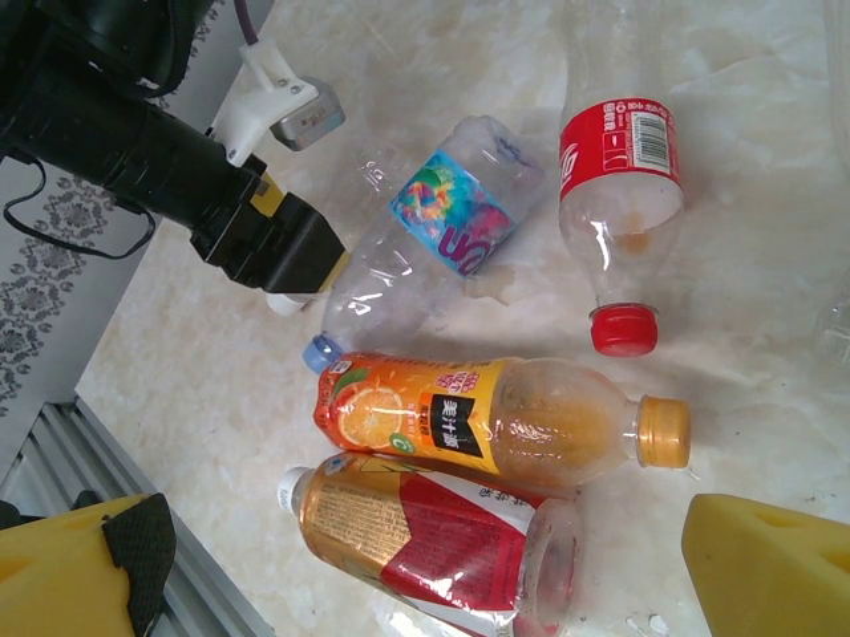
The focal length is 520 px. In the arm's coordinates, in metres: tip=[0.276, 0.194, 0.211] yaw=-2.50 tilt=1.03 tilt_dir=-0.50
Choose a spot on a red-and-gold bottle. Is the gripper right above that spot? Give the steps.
Red-and-gold bottle: pixel (425, 531)
Going straight down, the gripper lands at: (667, 550)
Offset right in the image ≈ -0.090 m
Offset up in the image ≈ 0.008 m
Image right, in the arm's axes = (cos(yaw), sin(yaw)) = (cos(-2.50), sin(-2.50)) = (-0.801, -0.598)
Image up, in the arm's axes = (-sin(yaw), cos(yaw)) = (0.598, -0.801)
Move = offset right × image right + offset up × image up = -0.090 × (-0.801, -0.598) + 0.008 × (0.598, -0.801) = (0.077, 0.047) m
Target = tip + move = (0.276, 0.194) + (0.077, 0.047) = (0.353, 0.241) m
Length of the move = √(0.077² + 0.047²) = 0.090 m
Lined up (within 0.02 m)? 0.090 ≥ 0.02, so no
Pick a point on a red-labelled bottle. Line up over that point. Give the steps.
Red-labelled bottle: pixel (616, 146)
Going straight down, the gripper lands at: (667, 550)
Offset right in the image ≈ 0.025 m (measured parallel to the ground, though from here the point appears left of the landing spot)
Offset up in the image ≈ 0.181 m
Image right, in the arm's axes = (cos(yaw), sin(yaw)) = (cos(-2.50), sin(-2.50)) = (-0.801, -0.598)
Image up, in the arm's axes = (-sin(yaw), cos(yaw)) = (0.598, -0.801)
Move = offset right × image right + offset up × image up = 0.025 × (-0.801, -0.598) + 0.181 × (0.598, -0.801) = (0.088, -0.160) m
Target = tip + move = (0.276, 0.194) + (0.088, -0.160) = (0.364, 0.034) m
Length of the move = √(0.088² + (-0.160)²) = 0.183 m
Lined up already (within 0.02 m)? 0.183 ≥ 0.02, so no
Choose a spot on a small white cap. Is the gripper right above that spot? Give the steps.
Small white cap: pixel (283, 304)
Going straight down, the gripper lands at: (667, 550)
Offset right in the image ≈ -0.248 m
Offset up in the image ≈ 0.186 m
Image right, in the arm's axes = (cos(yaw), sin(yaw)) = (cos(-2.50), sin(-2.50)) = (-0.801, -0.598)
Image up, in the arm's axes = (-sin(yaw), cos(yaw)) = (0.598, -0.801)
Move = offset right × image right + offset up × image up = -0.248 × (-0.801, -0.598) + 0.186 × (0.598, -0.801) = (0.310, -0.001) m
Target = tip + move = (0.276, 0.194) + (0.310, -0.001) = (0.586, 0.193) m
Length of the move = √(0.310² + (-0.001)²) = 0.310 m
Lined up (within 0.02 m)? 0.310 ≥ 0.02, so no
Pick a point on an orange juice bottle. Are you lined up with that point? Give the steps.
Orange juice bottle: pixel (465, 418)
Going straight down, the gripper lands at: (667, 550)
Offset right in the image ≈ -0.069 m
Offset up in the image ≈ 0.059 m
Image right, in the arm's axes = (cos(yaw), sin(yaw)) = (cos(-2.50), sin(-2.50)) = (-0.801, -0.598)
Image up, in the arm's axes = (-sin(yaw), cos(yaw)) = (0.598, -0.801)
Move = offset right × image right + offset up × image up = -0.069 × (-0.801, -0.598) + 0.059 × (0.598, -0.801) = (0.091, -0.006) m
Target = tip + move = (0.276, 0.194) + (0.091, -0.006) = (0.367, 0.188) m
Length of the move = √(0.091² + (-0.006)²) = 0.091 m
Lined up (within 0.02 m)? 0.091 ≥ 0.02, so no
